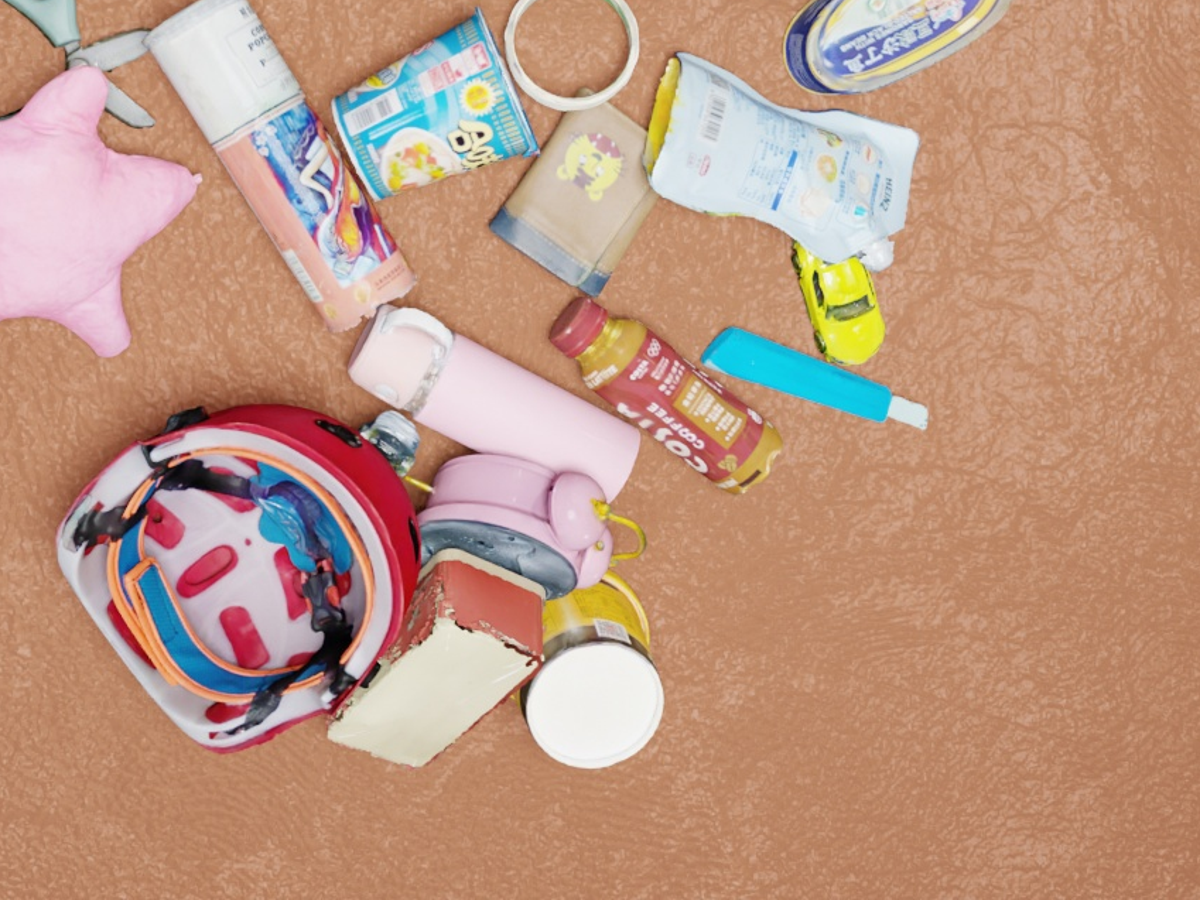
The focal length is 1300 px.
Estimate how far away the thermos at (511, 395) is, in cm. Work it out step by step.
Edges: (360, 336), (627, 482)
Real size across the view ≈ 20.3 cm
Size in pixels = sqrt((627 - 360)^2 + (482 - 336)^2) = 304 px
Distance = focal length * real size / size in pixels = 1300 * 20.3 / 304 = 86.8 cm
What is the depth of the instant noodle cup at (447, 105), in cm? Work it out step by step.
Edges: (346, 151), (510, 81)
Real size across the view ≈ 11.2 cm
Size in pixels = sqrt((510 - 346)^2 + (151 - 81)^2) = 178 px
Distance = focal length * real size / size in pixels = 1300 * 11.2 / 178 = 81.8 cm
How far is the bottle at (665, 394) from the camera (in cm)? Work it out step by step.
Edges: (560, 312), (766, 475)
Real size across the view ≈ 18.1 cm
Size in pixels = sqrt((766 - 560)^2 + (475 - 312)^2) = 263 px
Distance = focal length * real size / size in pixels = 1300 * 18.1 / 263 = 89.5 cm
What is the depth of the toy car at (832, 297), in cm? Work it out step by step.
Edges: (799, 243), (835, 363)
Real size across the view ≈ 8.7 cm
Size in pixels = sqrt((835 - 799)^2 + (363 - 243)^2) = 125 px
Distance = focal length * real size / size in pixels = 1300 * 8.7 / 125 = 90.5 cm
